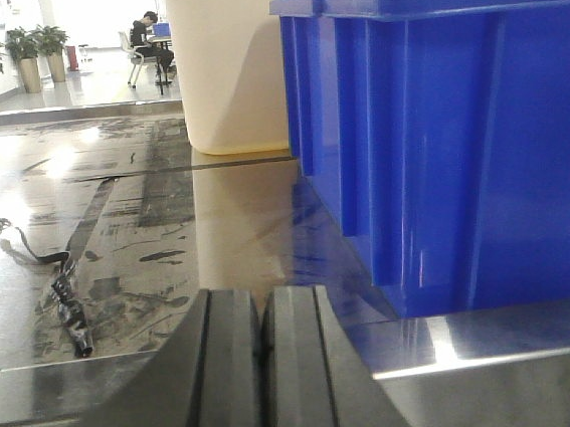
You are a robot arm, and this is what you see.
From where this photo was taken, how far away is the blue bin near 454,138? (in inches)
About 9.1 in.
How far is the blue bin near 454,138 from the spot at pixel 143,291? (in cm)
About 21.0 cm.
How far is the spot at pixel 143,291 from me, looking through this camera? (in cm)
About 32.0 cm.
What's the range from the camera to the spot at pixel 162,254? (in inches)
About 14.5 in.
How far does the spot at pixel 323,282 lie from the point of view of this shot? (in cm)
About 31.7 cm.
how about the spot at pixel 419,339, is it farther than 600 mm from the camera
No.
